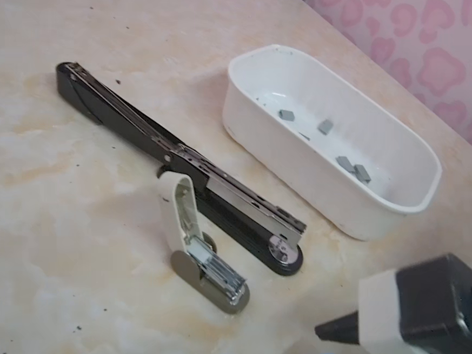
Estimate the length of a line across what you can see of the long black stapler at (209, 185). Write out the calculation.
Actual span: about 28.5 cm
Edges: (57, 67), (302, 257)
Span in pixels = sqrt((302 - 57)^2 + (257 - 67)^2) = 310 px
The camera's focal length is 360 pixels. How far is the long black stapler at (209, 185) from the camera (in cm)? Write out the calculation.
Distance from the camera = focal length * actual span / span in pixels = 360 * 28.5 / 310 = 33.1 cm
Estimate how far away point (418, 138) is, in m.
0.432
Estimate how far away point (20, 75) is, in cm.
36.1
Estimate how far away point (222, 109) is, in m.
0.446
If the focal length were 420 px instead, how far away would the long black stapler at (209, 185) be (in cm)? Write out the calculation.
Distance from the camera = focal length * actual span / span in pixels = 420 * 28.5 / 310 = 38.6 cm
